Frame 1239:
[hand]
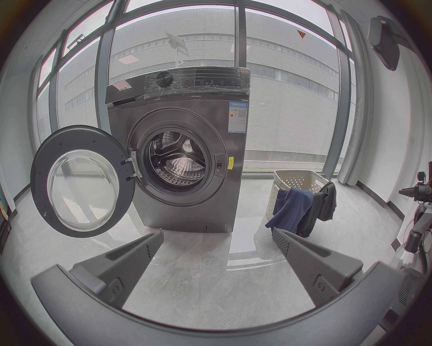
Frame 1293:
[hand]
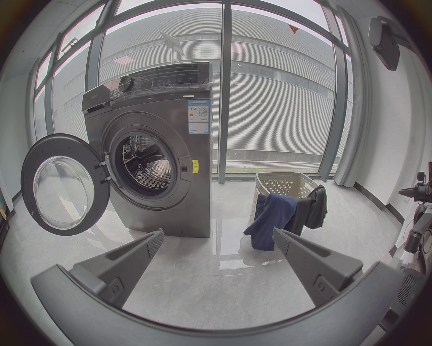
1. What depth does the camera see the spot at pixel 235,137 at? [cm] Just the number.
116.5
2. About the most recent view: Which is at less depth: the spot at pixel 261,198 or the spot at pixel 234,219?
spot at pixel 261,198
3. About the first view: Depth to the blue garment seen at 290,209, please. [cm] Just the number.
51.6
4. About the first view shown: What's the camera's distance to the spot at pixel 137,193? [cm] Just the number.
54.4
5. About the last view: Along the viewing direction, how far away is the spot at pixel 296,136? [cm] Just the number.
116.5
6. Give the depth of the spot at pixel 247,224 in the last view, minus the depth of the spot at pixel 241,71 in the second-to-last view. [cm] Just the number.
44.2
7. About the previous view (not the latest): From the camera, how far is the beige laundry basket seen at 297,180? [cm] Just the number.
76.5
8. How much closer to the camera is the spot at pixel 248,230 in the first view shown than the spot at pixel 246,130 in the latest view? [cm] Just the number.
42.9
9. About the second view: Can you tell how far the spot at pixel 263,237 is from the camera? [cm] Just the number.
50.4
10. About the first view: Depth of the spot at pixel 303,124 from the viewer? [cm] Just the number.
112.1
